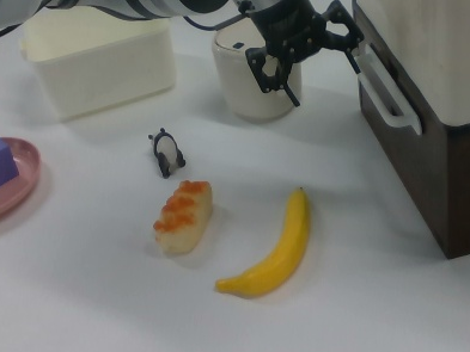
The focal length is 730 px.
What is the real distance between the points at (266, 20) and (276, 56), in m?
0.07
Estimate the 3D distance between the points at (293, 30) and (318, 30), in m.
0.05
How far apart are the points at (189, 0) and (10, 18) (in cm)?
19.7
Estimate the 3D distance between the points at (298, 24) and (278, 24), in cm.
2.5
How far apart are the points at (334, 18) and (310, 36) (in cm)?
3.9
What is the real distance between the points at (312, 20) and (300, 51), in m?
0.04
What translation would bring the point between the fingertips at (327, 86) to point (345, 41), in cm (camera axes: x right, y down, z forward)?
2.1, -5.9, -3.3
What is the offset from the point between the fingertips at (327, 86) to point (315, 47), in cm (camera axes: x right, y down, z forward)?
-1.9, -5.1, -4.9
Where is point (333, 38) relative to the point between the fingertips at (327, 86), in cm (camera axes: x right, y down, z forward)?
0.4, -6.2, -4.5
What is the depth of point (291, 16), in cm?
86.7
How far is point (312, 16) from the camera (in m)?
0.89
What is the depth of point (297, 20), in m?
0.87
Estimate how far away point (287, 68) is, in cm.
92.8
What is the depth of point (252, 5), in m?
0.85
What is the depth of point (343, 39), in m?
0.94
